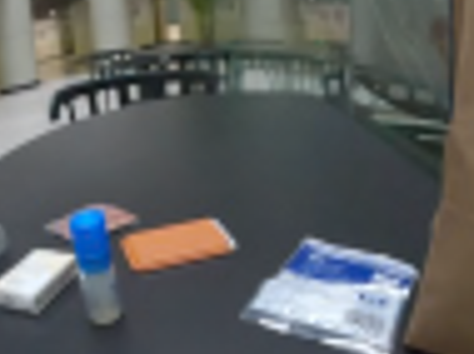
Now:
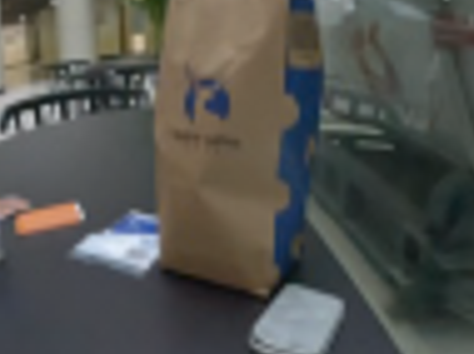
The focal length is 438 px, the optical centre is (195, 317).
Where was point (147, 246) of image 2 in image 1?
[373, 306]
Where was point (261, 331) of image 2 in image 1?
out of view
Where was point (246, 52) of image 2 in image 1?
out of view
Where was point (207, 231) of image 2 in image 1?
out of view
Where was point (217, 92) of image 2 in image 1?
out of view
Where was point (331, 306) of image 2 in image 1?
out of view
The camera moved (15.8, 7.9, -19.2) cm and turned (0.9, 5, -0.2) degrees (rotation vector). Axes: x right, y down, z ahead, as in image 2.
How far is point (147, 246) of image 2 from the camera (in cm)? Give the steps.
Same point in image 1: (373, 306)
Lens distortion: too large to triangulate
Depth ~ 50.5 cm
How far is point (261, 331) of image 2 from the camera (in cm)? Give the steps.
Same point in image 1: out of view, so can't triangulate
Depth ~ 36.7 cm
